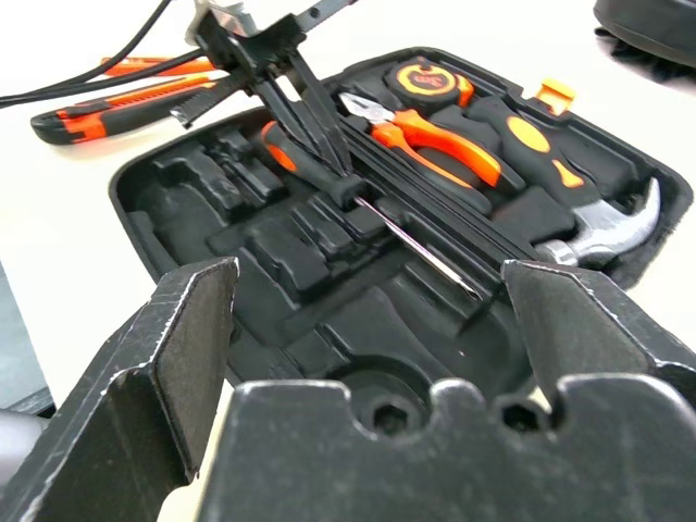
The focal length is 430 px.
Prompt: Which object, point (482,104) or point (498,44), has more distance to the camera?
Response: Point (498,44)

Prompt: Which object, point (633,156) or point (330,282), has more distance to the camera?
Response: Point (633,156)

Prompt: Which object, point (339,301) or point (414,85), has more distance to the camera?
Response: Point (414,85)

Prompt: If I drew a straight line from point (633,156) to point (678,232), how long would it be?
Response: Roughly 0.058 meters

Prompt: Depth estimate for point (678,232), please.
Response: Roughly 0.247 meters

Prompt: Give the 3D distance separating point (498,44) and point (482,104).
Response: Roughly 0.151 meters

